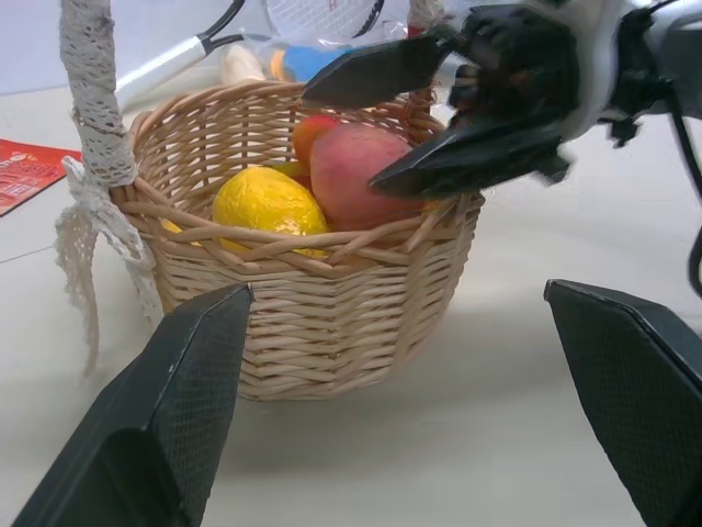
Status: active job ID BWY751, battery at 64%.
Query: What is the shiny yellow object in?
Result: The wicker basket.
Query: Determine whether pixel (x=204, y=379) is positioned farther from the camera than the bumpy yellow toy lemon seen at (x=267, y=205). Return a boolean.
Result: false
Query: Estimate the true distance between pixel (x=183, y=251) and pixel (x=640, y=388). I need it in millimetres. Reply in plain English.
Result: Approximately 159 mm.
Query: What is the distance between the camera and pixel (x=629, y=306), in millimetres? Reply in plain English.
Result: The camera is 74 mm from pixel (x=629, y=306).
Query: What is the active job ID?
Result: BWY751
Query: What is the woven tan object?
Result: It is a wicker basket.
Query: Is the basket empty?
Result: No, there are fruit-like items in it.
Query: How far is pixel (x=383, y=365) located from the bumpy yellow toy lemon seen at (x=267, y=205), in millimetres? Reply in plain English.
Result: Straight line: 99 mm.
